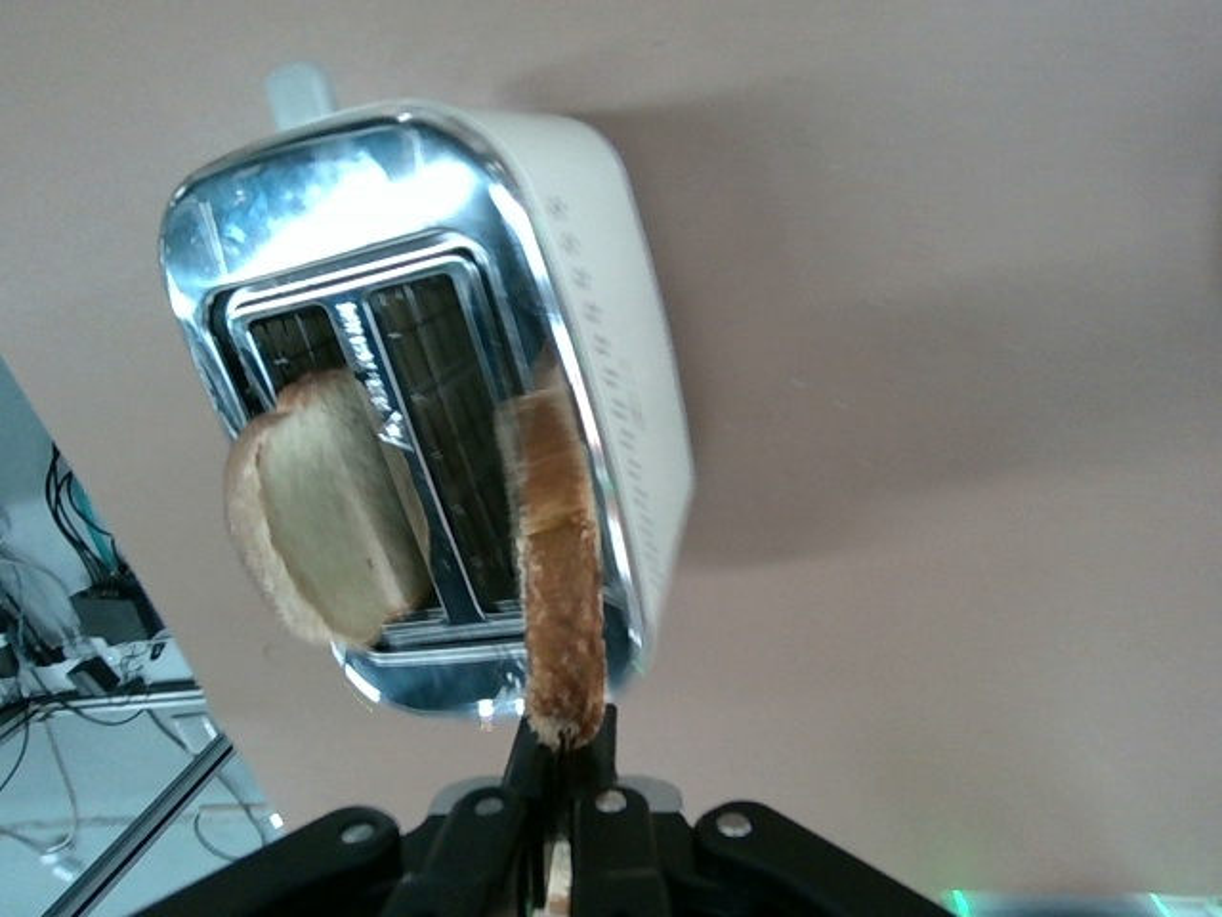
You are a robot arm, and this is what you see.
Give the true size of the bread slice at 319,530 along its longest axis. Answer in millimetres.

Maybe 95 mm.

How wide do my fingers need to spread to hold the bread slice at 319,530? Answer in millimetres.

58 mm or so.

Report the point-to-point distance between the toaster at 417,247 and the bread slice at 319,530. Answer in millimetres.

Around 107 mm.

